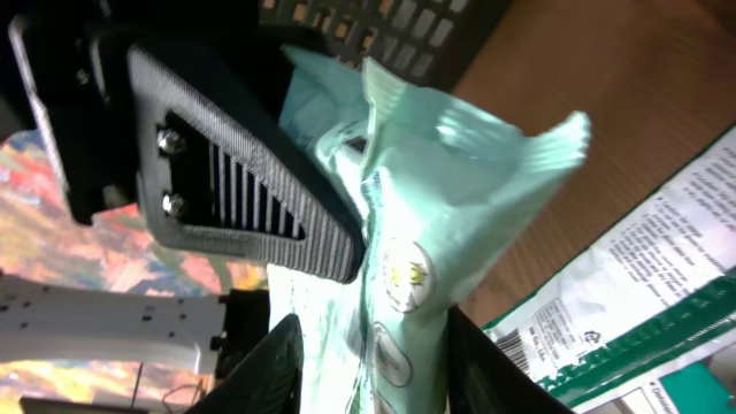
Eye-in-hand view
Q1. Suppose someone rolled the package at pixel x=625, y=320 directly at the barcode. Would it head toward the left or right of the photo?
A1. left

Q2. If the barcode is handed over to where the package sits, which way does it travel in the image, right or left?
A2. right

